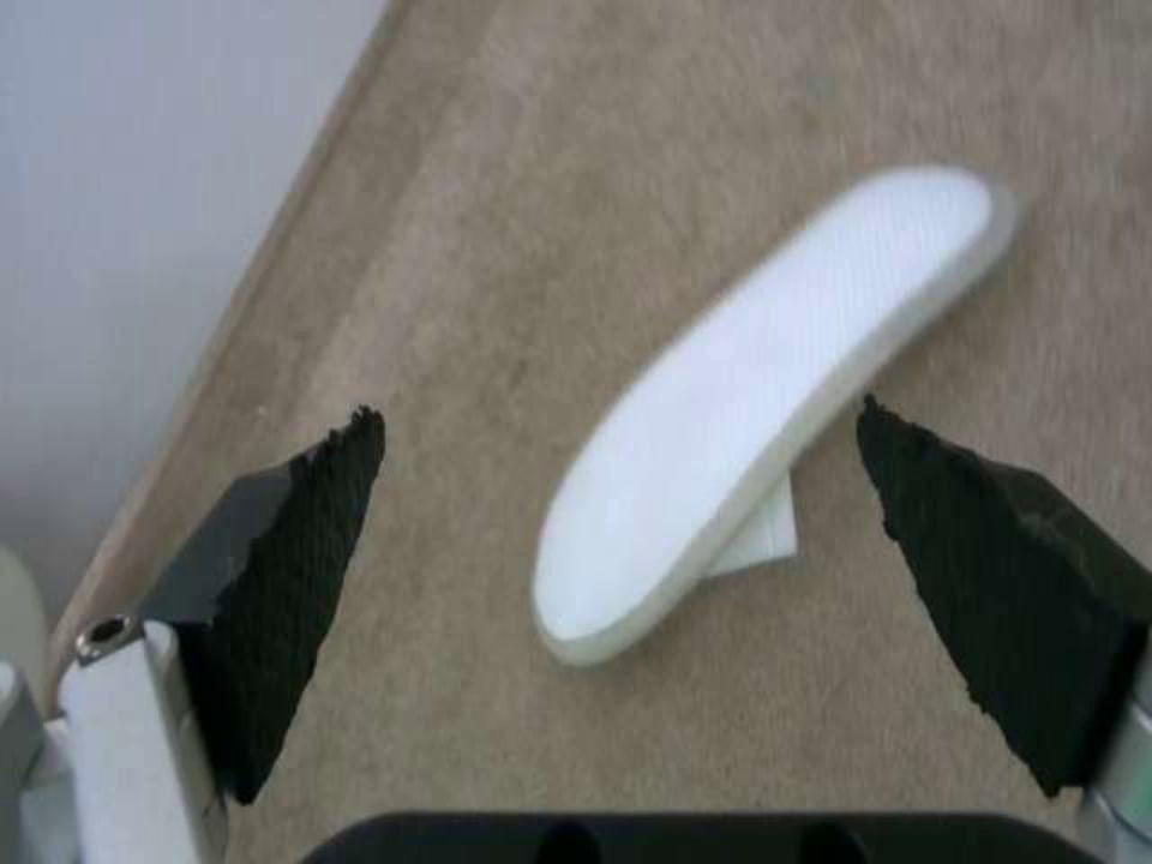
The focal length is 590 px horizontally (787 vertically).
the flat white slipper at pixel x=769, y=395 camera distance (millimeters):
252
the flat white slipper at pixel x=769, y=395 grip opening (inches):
3.2
